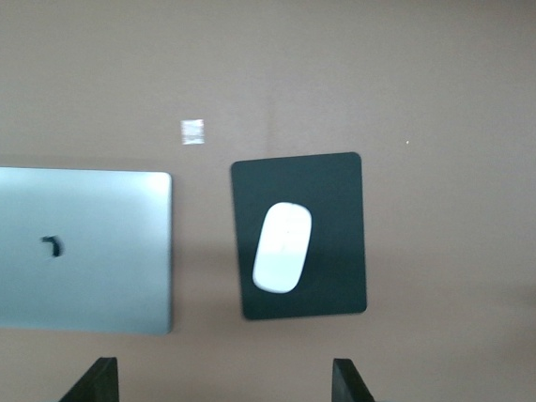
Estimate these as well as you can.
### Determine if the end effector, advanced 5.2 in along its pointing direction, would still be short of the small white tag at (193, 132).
yes

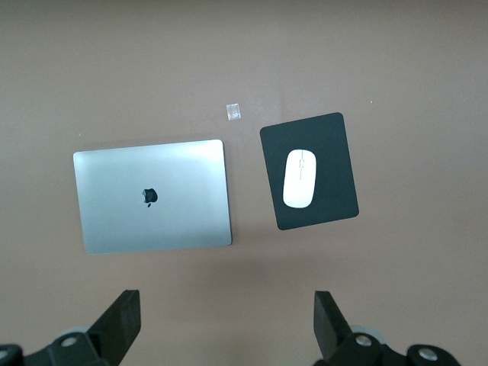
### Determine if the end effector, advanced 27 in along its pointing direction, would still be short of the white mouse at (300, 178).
no

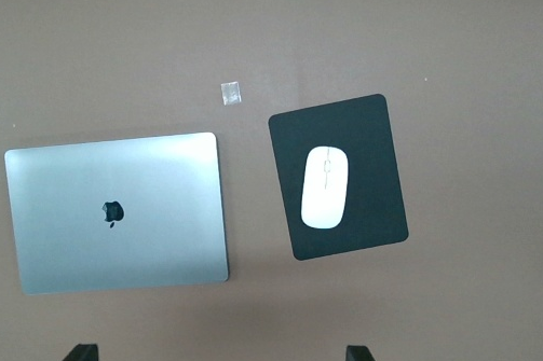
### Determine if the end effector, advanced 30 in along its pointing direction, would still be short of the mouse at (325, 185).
no

